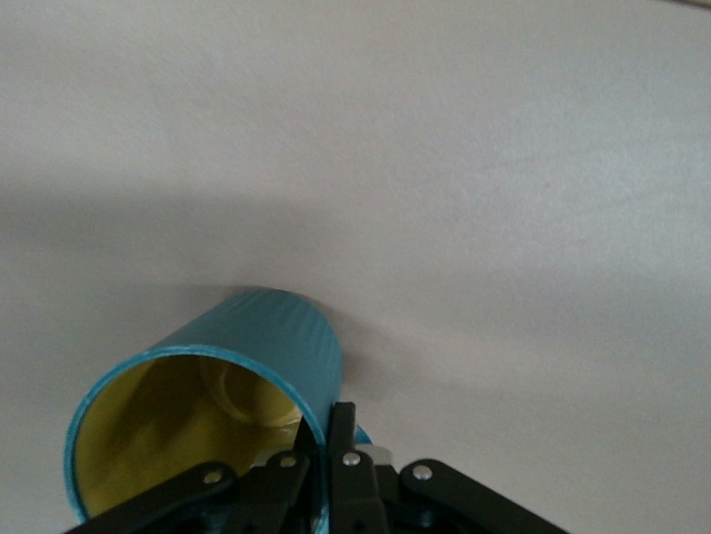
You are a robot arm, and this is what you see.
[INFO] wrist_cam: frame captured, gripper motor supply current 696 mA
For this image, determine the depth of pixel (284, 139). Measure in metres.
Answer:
~0.201 meters
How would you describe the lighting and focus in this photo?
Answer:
Dim and slightly soft
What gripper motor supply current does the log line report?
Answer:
696 mA
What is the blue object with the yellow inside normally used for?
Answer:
It is normally used for holding drinks.
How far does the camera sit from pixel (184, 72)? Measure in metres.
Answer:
~0.196 meters
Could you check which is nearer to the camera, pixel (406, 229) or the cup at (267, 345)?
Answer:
the cup at (267, 345)
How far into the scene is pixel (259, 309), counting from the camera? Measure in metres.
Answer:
~0.180 meters
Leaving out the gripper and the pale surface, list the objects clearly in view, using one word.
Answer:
Cup
